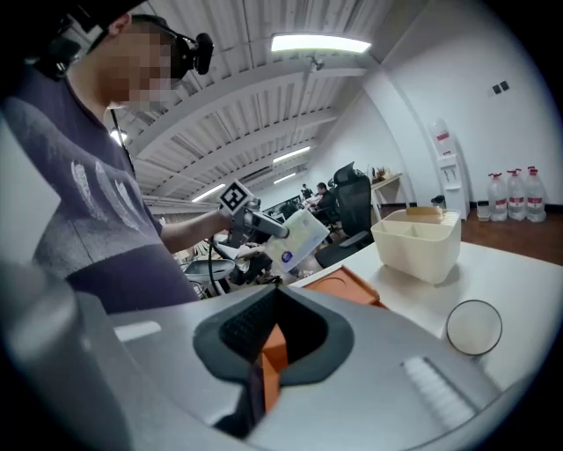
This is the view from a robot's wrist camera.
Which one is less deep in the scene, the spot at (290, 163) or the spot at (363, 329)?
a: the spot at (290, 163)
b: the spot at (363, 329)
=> b
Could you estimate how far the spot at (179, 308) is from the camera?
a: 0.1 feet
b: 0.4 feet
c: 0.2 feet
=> c
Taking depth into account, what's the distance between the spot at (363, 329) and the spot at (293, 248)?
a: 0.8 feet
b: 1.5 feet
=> a
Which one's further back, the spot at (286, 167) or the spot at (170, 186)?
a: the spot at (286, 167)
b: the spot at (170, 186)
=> a
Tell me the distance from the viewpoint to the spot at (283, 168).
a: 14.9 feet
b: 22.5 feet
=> a
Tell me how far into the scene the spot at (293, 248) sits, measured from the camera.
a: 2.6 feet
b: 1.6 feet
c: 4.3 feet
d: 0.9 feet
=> d
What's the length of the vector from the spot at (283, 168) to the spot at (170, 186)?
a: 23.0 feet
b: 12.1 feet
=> b
